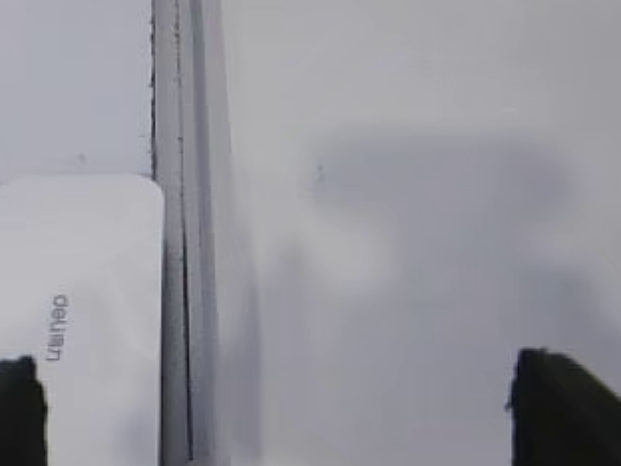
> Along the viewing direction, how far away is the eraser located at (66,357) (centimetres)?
Approx. 28.8 cm.
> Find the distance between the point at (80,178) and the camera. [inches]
Approx. 13.4 in.
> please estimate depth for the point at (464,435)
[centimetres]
Approx. 32.5 cm.
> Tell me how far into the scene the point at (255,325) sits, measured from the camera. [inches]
Approx. 13.5 in.
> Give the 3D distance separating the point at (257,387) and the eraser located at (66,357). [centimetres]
Approx. 7.1 cm.
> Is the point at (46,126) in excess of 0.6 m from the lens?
No.
